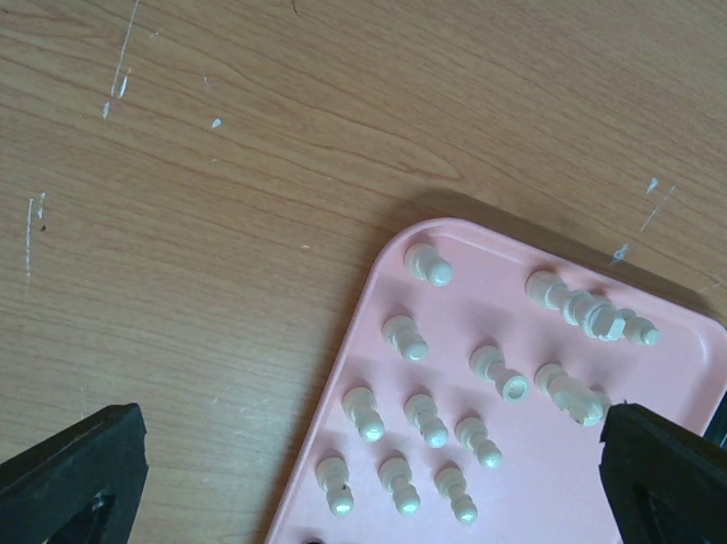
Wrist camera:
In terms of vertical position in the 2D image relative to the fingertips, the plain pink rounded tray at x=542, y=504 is further down.
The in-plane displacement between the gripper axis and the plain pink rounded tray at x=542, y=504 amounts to 96 millimetres right and 173 millimetres down.
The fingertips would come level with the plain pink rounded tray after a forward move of 123 millimetres.
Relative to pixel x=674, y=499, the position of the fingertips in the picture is higher.
